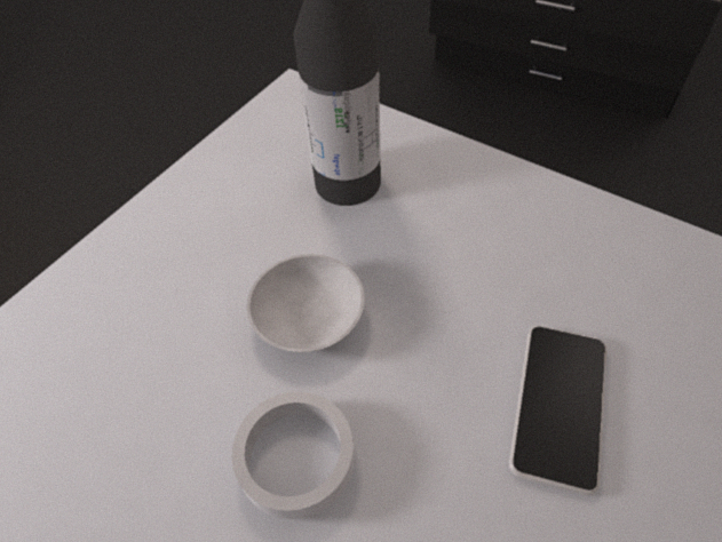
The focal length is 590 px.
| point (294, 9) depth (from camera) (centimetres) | 233 |
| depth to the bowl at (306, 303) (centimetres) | 57 |
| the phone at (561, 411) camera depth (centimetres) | 49 |
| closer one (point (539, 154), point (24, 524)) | point (24, 524) |
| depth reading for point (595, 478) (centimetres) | 46 |
